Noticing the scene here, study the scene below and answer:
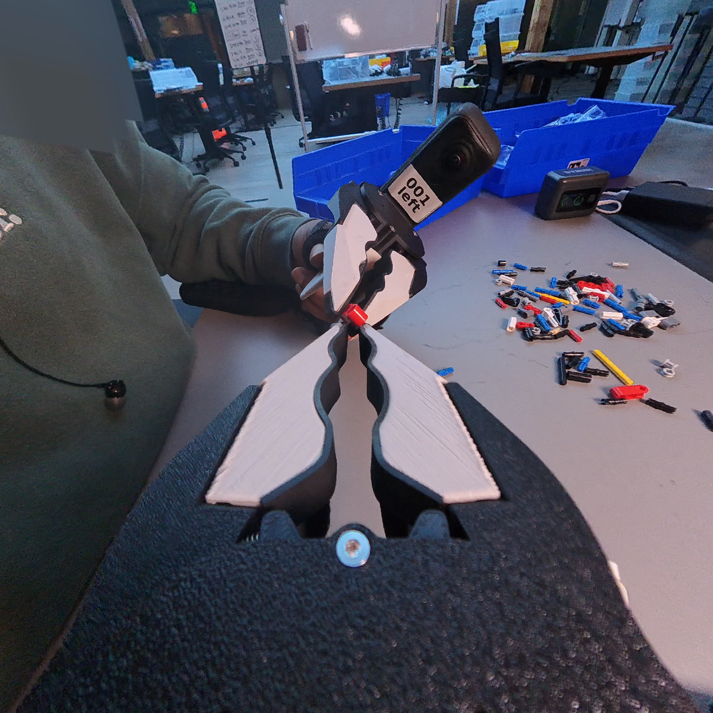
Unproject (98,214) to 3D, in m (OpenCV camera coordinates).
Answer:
(-0.213, -0.118, 0.248)

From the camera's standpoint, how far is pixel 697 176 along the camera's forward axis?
2341 millimetres

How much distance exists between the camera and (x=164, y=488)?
65mm

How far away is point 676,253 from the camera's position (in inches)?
14.50

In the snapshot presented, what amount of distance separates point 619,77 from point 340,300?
696.4 centimetres

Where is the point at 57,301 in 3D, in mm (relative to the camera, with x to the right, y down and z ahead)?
(-197, -36, 197)

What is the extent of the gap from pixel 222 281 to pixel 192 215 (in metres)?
0.08

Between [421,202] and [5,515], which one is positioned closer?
[5,515]

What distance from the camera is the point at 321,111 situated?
260.8 centimetres

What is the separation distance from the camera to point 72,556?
6.59 inches

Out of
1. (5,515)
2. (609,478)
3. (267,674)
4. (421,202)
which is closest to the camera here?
(267,674)

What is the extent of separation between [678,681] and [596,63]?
3716 millimetres

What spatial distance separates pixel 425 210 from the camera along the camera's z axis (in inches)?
9.86

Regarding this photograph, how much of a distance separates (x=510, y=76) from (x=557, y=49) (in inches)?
100.34

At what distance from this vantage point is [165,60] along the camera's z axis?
395.7 cm

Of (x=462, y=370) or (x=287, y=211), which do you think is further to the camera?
(x=287, y=211)

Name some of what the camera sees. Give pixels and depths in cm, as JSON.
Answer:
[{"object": "red beam", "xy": [629, 391], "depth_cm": 22.8}, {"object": "grey table", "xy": [546, 423], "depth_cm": 22.4}]

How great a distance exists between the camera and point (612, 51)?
2185mm
